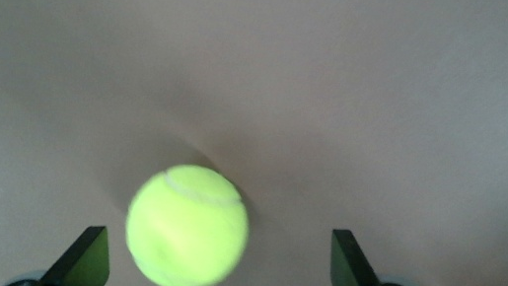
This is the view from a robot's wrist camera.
The lateral offset of the tennis ball from the gripper fingertips is 1.9 centimeters left.
For the fingertips to be even with the tennis ball, the arm must advance 2.5 centimeters.
